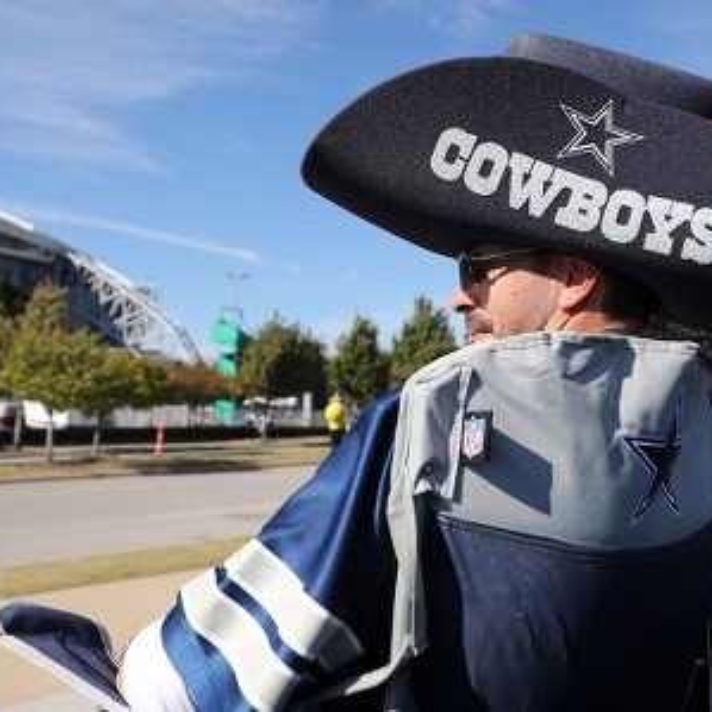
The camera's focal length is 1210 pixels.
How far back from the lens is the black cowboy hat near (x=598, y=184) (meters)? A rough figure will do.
1.23 meters
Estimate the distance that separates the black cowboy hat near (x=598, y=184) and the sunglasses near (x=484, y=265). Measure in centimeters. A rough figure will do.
16 centimeters
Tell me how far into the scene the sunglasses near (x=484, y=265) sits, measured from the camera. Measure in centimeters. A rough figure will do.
132 centimeters
